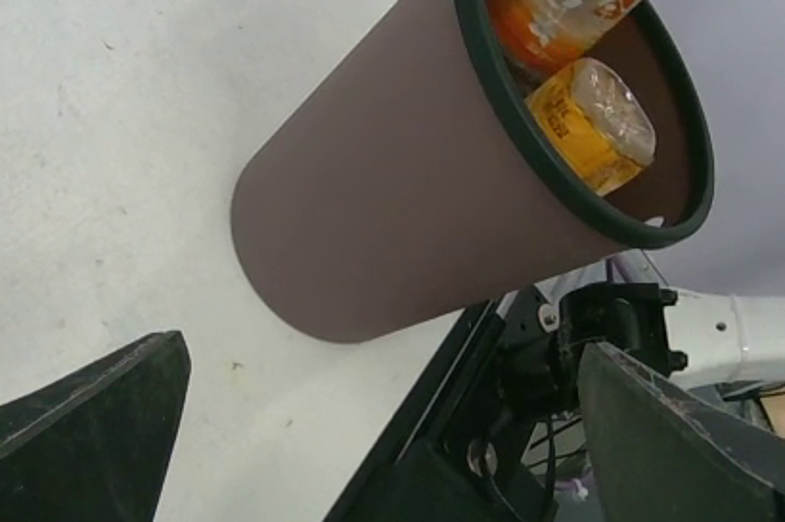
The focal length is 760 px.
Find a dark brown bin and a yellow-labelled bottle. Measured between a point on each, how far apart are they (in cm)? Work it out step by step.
Dark brown bin: pixel (410, 197), depth ≈ 38.1 cm
Yellow-labelled bottle: pixel (584, 108), depth ≈ 35.7 cm
Offset across the image ≈ 9.2 cm
Depth offset = 38.1 − 35.7 = 2.4 cm
Total distance = √(offset across the image² + depth offset²) = √(9.2² + 2.4²) = 9.5 cm
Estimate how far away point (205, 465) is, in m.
0.433
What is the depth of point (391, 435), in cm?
53.0
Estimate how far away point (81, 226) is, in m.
0.433
